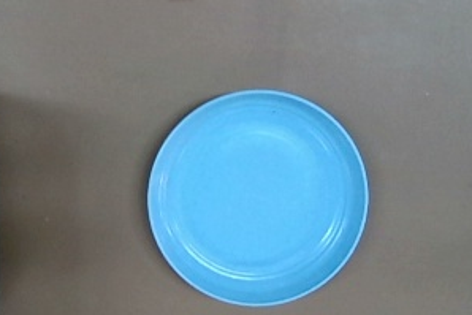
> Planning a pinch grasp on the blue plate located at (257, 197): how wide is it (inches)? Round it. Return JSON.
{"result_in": 8}
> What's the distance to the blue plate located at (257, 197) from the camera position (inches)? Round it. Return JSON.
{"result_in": 22}
